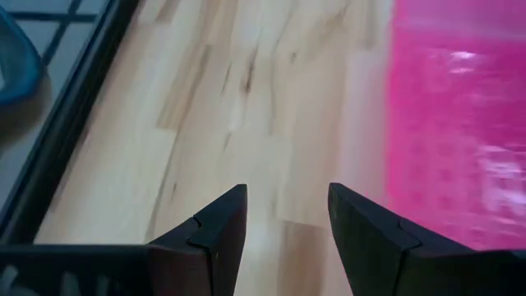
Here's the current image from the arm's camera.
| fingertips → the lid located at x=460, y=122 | 156 millimeters |
